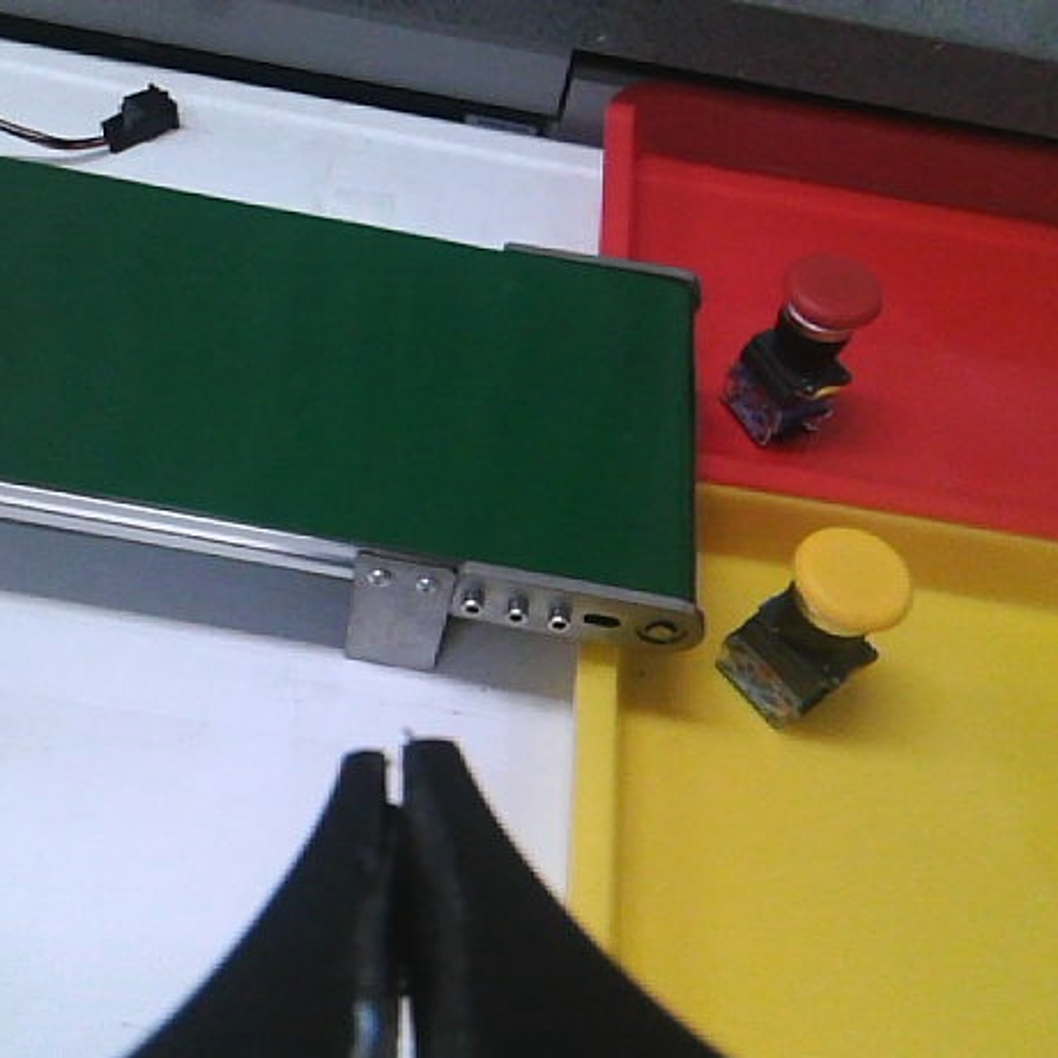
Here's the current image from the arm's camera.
Operator: How far apart are the yellow tray near (875, 895) and the yellow button near (854, 585) in real space, point to point? In mm, please.
Robot: 107 mm
Operator: Jaw opening for the red-capped button near (836, 293)? In mm, please.
Robot: 35 mm
Operator: width of the yellow button near (854, 585)? In mm, please.
Robot: 36 mm
Operator: In this picture, how far from the camera is the red-capped button near (836, 293)? In mm, please.
Robot: 434 mm
Operator: Need the farther of the yellow button near (854, 585) and the red tray near (987, 403) from the camera.
Robot: the red tray
Operator: Work out how far the yellow tray near (875, 895) is from the camera's viewpoint. In mm, please.
Robot: 381 mm
